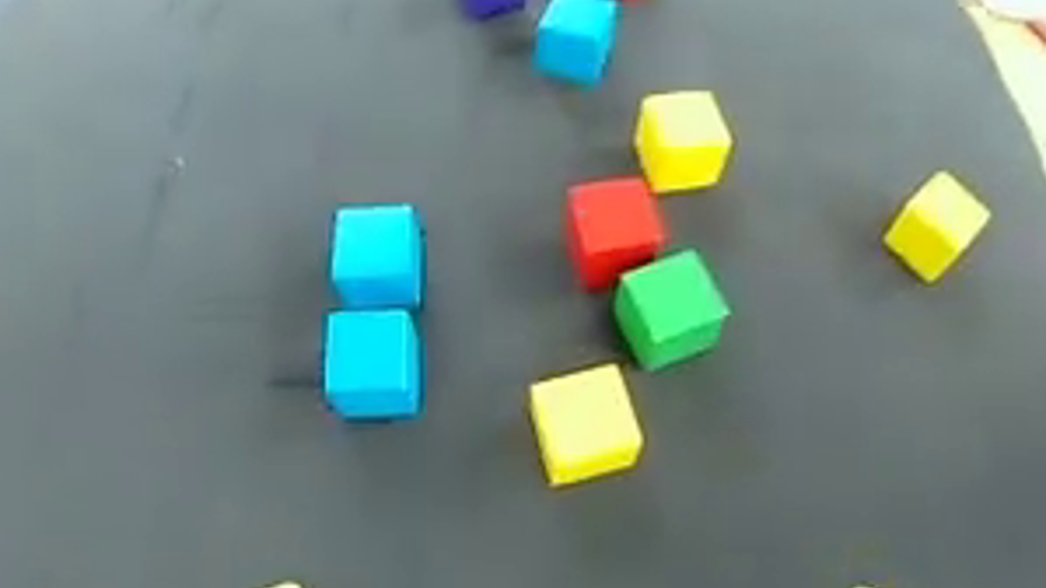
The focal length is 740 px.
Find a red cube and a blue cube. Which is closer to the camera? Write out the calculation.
Red cube: pixel (613, 211), depth ≈ 28.4 cm
Blue cube: pixel (372, 351), depth ≈ 25.7 cm
Compare the depths: 25.7 < 28.4
Closer: blue cube
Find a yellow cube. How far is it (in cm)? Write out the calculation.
Pixel: (582, 411)
Edges: (574, 373), (599, 474)
Size in the image = √((599 − 574)² + (474 − 373)²) = 104 px
True size ≈ 3.6 cm
Distance = focal length × true size / size in the image = 740 × 3.6 / 104 = 25.6 cm
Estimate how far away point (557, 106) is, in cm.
34.4
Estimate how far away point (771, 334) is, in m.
0.298
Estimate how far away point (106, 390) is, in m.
0.273
